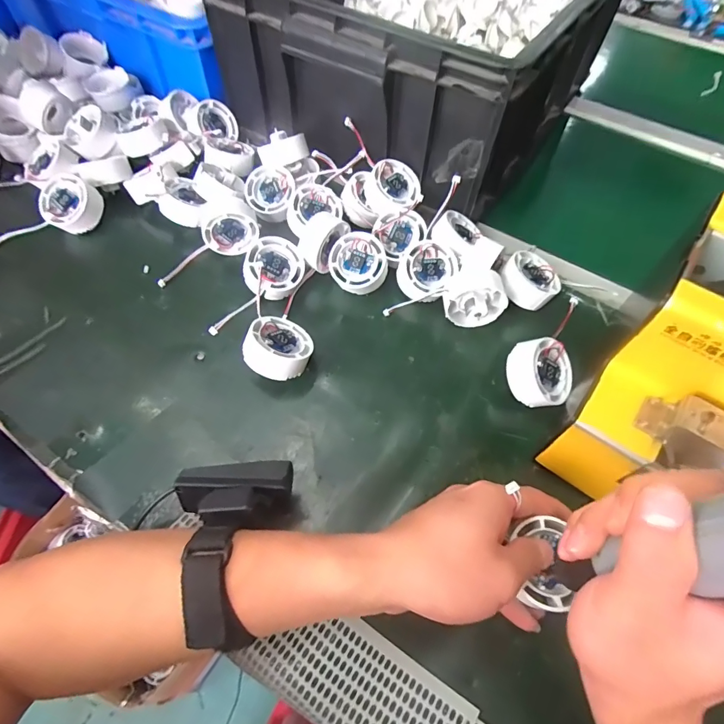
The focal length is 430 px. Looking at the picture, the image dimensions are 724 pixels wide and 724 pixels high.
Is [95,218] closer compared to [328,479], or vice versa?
[328,479]

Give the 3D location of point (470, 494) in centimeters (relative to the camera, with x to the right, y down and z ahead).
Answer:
(6.4, 7.9, 25.8)

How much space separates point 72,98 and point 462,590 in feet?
2.120

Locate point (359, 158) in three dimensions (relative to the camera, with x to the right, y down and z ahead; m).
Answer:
(-0.003, -0.217, 0.463)

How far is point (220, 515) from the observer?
0.266m

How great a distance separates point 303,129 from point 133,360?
0.320 metres

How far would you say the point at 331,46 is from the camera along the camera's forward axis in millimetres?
399

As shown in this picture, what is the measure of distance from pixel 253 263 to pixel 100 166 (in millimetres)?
251

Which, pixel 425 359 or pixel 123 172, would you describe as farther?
pixel 123 172

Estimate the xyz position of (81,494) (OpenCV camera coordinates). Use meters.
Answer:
(-0.204, 0.097, 0.316)

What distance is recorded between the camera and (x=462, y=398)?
370 mm

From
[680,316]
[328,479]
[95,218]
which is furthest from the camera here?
[95,218]

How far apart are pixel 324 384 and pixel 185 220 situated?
9.41 inches

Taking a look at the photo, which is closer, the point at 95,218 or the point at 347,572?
the point at 347,572

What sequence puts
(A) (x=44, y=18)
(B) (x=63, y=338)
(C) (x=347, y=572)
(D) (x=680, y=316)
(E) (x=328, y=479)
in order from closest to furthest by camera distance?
(C) (x=347, y=572) < (D) (x=680, y=316) < (E) (x=328, y=479) < (B) (x=63, y=338) < (A) (x=44, y=18)

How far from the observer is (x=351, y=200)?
1.501 ft

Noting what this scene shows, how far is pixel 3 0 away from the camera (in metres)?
0.621

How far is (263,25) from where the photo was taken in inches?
17.05

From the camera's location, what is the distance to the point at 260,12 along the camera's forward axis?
429 mm

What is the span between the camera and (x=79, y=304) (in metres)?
0.431

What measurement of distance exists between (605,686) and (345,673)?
0.147 m

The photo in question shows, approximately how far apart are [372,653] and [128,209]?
1.612 ft

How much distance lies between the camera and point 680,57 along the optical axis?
758 mm
